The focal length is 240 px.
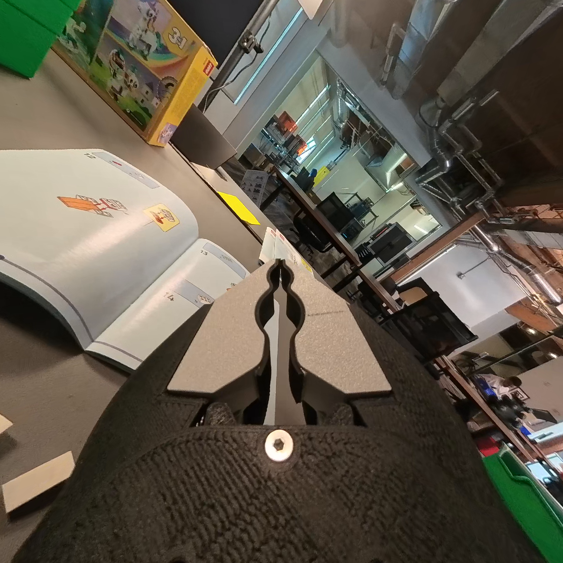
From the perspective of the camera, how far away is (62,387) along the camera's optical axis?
0.332 ft

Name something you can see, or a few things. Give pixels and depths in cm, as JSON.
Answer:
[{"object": "pale card", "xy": [36, 478], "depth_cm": 7.8}, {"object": "open instruction booklet", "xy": [106, 243], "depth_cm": 14.5}]

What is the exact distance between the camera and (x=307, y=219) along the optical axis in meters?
2.998

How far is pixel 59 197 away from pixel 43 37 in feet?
0.634

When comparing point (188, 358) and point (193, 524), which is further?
point (188, 358)

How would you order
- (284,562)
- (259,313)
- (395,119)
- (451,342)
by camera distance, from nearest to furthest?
(284,562)
(259,313)
(451,342)
(395,119)

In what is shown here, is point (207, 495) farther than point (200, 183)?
No

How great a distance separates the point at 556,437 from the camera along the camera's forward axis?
476.5 centimetres

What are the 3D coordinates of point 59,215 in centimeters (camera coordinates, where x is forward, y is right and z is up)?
(13.7, -12.8, 3.8)

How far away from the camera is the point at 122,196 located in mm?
187

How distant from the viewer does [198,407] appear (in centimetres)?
6.1

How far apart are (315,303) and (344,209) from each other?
129.21 inches

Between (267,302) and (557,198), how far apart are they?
4.568 meters

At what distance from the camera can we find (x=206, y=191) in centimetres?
38.6

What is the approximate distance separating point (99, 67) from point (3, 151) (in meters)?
0.258

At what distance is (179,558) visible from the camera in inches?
1.46

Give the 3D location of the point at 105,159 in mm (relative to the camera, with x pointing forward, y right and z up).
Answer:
(212, -158, 109)

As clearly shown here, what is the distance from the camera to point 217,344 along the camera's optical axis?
0.079m
